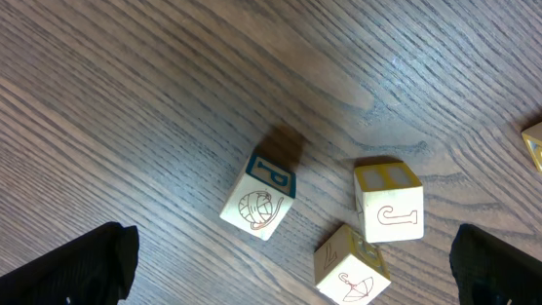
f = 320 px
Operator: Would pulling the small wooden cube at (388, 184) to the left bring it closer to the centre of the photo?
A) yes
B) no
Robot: A
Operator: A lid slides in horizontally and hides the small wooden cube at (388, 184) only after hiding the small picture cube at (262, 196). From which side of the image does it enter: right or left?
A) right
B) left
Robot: B
